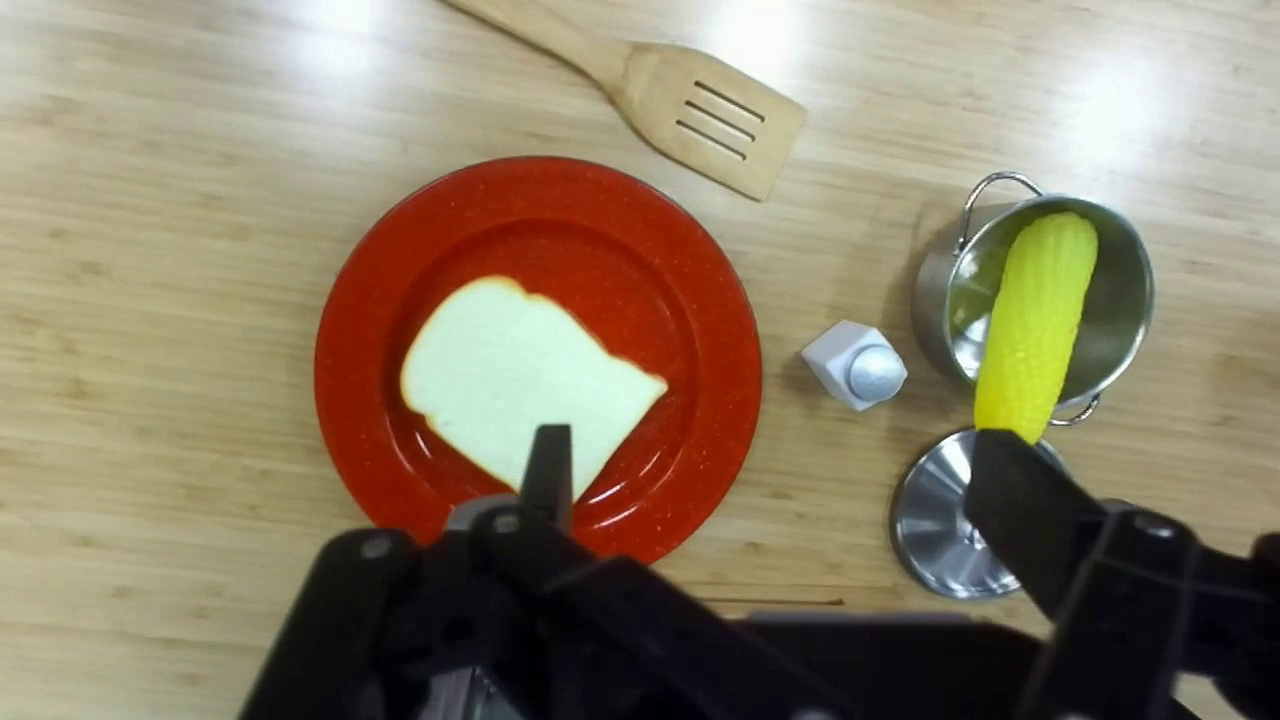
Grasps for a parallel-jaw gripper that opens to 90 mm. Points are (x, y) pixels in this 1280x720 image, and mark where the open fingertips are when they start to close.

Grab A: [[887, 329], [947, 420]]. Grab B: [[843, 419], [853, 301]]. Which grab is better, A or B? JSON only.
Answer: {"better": "B", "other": "slips"}

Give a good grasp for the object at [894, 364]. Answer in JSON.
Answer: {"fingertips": [[808, 393], [894, 333]]}

